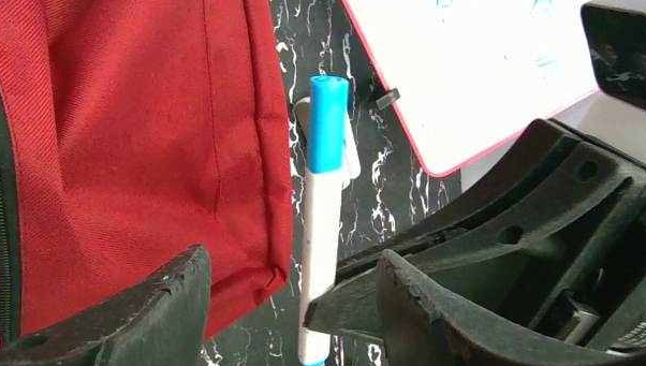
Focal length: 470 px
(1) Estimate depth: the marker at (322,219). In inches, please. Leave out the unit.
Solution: 6.4
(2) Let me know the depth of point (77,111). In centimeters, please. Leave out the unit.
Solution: 20.2
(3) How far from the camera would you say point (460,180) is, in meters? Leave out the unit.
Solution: 0.780
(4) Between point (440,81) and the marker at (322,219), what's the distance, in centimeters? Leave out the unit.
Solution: 43.5
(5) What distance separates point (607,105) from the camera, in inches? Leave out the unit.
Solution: 7.5
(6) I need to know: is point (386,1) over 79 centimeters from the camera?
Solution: No.
